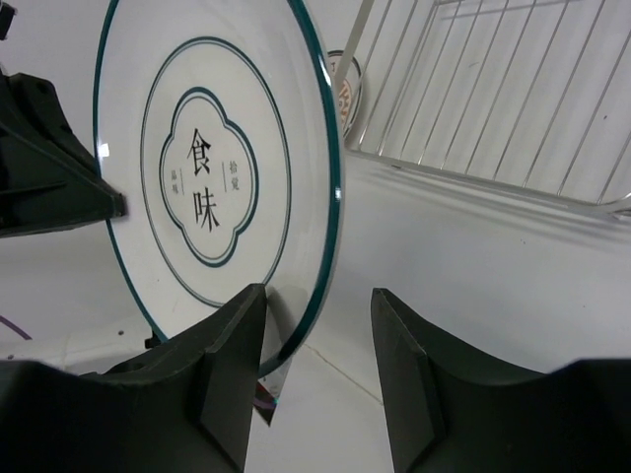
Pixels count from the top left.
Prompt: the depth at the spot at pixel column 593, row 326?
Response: 29.3 centimeters from the camera.

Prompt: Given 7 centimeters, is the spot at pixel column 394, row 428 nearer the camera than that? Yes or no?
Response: no

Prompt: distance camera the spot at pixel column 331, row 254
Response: Roughly 11.9 centimeters.

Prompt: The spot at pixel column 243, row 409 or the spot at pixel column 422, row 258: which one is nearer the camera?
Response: The nearer one is the spot at pixel column 243, row 409.

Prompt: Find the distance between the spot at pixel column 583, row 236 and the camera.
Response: I'd say 31.0 centimeters.

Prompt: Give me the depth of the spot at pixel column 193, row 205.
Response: Estimated at 17.3 centimeters.

